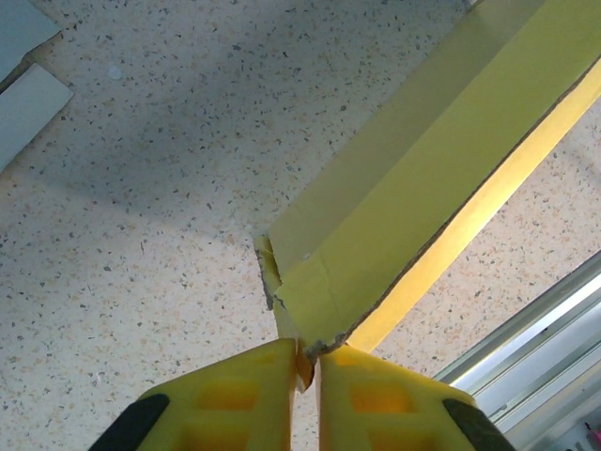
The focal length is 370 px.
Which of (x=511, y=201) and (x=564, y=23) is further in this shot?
(x=511, y=201)

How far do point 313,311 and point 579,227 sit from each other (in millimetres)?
264

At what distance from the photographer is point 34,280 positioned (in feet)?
0.716

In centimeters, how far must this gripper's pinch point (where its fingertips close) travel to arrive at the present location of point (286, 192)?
14.9

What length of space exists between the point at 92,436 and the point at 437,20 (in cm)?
34.7

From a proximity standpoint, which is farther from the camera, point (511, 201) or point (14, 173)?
point (511, 201)

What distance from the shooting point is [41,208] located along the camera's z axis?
215 mm

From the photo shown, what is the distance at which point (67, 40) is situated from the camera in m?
0.208

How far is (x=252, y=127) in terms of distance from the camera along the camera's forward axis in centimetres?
22.5

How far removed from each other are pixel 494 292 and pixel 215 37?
0.250 meters

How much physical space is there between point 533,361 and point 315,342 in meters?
0.260

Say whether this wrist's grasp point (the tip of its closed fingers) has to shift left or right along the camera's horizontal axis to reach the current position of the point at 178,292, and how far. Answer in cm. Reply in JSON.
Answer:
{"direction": "left", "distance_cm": 7.8}

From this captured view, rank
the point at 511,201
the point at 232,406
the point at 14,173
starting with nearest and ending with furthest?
the point at 232,406, the point at 14,173, the point at 511,201

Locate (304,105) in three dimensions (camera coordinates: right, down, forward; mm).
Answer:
(3, -74, 228)

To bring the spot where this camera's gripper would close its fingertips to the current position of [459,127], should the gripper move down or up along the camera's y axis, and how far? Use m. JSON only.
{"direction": "up", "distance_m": 0.059}

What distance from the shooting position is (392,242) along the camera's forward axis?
0.085m

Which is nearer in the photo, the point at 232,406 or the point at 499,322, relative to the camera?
the point at 232,406

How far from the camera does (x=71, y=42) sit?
208mm

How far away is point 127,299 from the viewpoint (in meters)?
0.226

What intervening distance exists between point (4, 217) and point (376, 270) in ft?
0.760

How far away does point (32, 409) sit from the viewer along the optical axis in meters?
0.226

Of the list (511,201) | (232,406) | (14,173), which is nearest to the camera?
(232,406)

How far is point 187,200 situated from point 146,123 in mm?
51

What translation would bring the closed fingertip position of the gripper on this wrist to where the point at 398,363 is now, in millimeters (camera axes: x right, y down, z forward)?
(67, 62, 160)

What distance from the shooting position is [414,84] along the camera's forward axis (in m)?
0.219

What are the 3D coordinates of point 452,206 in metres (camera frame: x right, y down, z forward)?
(0.034, -0.004, 0.082)

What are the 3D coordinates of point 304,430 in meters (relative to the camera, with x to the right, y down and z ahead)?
(0.003, 0.141, 0.249)
